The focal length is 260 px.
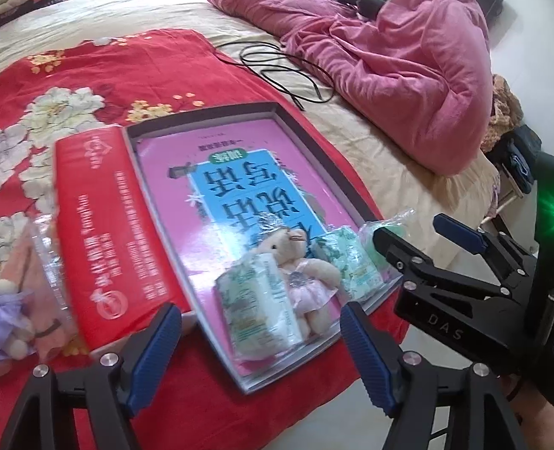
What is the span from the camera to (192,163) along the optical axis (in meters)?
0.292

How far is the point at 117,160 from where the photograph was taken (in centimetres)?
17.0

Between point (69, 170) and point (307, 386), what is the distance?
0.277m

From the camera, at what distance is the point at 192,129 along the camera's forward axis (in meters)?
0.317

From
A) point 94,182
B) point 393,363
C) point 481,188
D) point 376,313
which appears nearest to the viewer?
point 393,363

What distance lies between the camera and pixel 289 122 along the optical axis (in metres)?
0.363

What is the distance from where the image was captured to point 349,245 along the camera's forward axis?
0.870 ft

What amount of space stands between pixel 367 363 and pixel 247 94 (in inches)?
17.54

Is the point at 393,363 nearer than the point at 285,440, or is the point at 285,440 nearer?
the point at 393,363

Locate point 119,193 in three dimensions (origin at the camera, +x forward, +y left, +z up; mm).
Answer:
(157, 109, 23)

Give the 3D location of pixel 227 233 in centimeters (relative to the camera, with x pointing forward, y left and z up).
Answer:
(26.0, 4.9, -0.8)

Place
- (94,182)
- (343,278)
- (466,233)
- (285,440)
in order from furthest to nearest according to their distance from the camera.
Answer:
(285,440) > (343,278) > (466,233) > (94,182)

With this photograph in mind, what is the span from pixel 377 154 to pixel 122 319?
46.5 cm

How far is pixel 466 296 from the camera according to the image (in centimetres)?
11.4

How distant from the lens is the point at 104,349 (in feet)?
0.348

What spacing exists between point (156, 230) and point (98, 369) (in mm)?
110

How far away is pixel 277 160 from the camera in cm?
33.8

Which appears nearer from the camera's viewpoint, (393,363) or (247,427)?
(393,363)

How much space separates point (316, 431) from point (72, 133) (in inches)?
34.83

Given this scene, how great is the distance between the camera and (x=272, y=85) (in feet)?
1.490

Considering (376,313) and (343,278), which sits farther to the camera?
(376,313)

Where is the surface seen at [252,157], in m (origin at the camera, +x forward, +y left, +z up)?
(0.327, 0.031, 0.087)

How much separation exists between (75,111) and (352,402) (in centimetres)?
98.4
